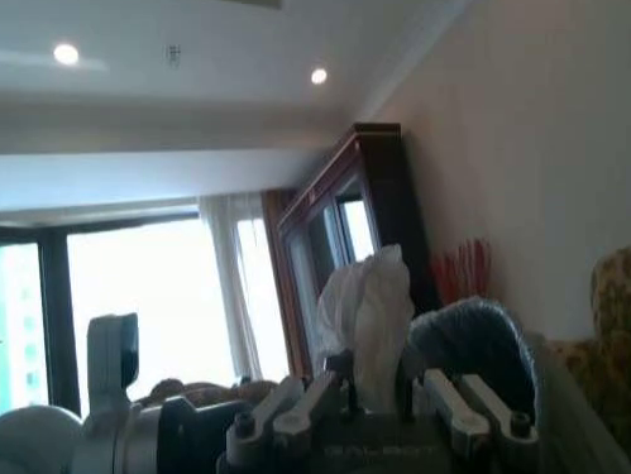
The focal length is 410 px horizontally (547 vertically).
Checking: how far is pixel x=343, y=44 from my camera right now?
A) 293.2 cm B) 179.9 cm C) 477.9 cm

A

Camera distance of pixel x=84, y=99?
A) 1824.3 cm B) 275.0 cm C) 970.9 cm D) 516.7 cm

B

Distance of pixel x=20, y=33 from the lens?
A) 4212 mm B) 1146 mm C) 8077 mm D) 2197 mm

D

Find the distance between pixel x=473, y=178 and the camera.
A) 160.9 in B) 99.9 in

B

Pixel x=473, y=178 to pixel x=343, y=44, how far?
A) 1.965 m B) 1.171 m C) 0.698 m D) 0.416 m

B

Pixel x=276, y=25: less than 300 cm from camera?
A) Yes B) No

A

